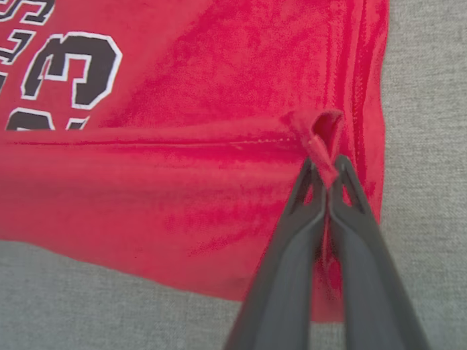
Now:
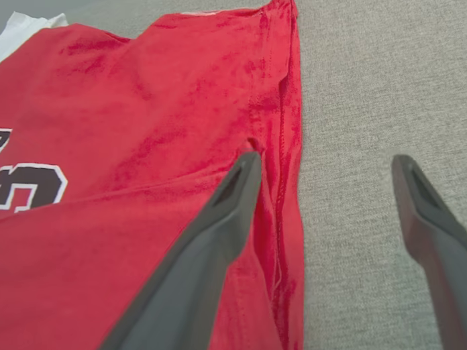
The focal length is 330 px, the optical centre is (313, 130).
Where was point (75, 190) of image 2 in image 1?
[131, 64]
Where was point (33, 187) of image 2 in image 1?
[87, 58]
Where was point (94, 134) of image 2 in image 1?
[147, 3]
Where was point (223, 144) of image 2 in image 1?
[295, 24]
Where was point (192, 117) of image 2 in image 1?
out of view
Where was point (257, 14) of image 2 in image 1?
out of view
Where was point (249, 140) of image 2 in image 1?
[326, 21]
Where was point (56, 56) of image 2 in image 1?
out of view
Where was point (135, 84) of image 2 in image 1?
out of view
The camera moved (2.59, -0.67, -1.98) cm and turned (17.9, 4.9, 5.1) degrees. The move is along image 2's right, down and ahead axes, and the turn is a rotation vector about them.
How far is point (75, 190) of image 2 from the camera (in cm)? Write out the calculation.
Match in image 1: (131, 64)
Lens distortion: too large to triangulate
Depth ≈ 19.3 cm
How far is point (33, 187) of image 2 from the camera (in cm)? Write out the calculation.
Match in image 1: (87, 58)
Lens distortion: too large to triangulate
Depth ≈ 19.7 cm
